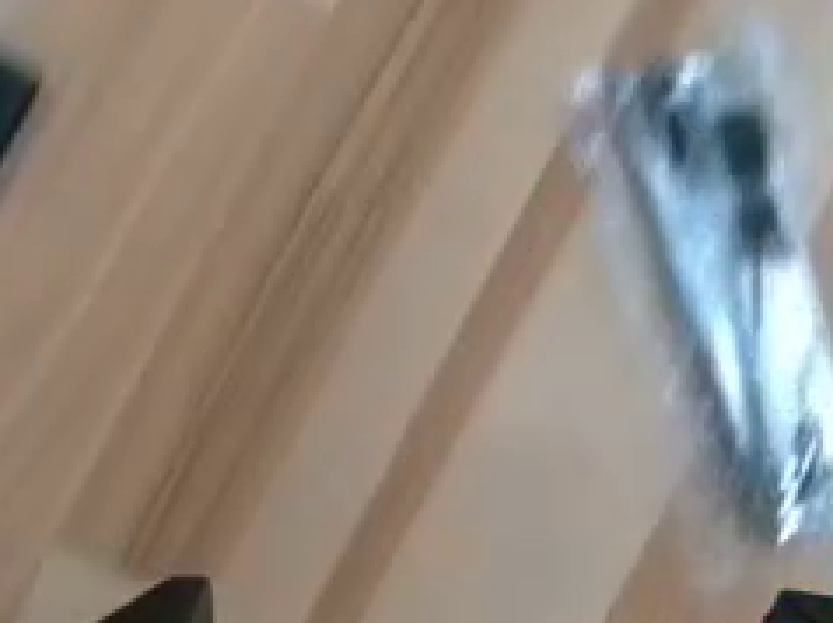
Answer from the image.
Q1. How long is the slim silvery packet at pixel (677, 134) at its longest point?
A1. About 81 millimetres

